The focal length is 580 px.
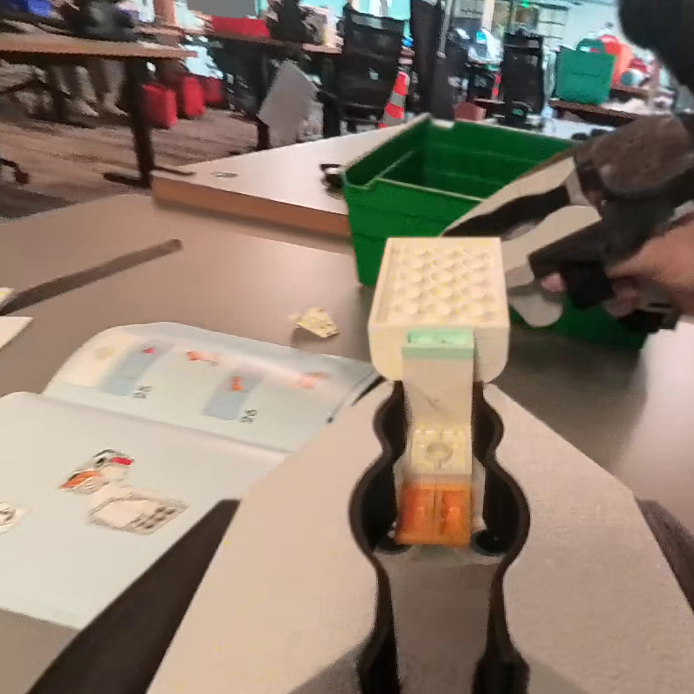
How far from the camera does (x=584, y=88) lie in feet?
12.190

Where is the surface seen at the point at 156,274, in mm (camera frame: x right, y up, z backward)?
(-157, 55, -560)

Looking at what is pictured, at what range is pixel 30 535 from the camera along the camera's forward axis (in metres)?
0.259

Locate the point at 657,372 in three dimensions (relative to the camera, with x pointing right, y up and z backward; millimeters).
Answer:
(247, -20, -428)

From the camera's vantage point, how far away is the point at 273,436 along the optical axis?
1.074 ft

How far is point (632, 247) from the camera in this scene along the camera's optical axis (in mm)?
279

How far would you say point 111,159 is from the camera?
171.74 inches

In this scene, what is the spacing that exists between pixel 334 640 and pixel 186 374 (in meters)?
0.315

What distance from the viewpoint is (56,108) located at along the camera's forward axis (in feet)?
17.753

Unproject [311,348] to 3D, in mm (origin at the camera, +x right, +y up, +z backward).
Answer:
(-21, -5, -441)

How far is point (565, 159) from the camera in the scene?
34.3 cm

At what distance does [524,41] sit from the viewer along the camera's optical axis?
4.110 metres

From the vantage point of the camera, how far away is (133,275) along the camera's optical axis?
556 millimetres
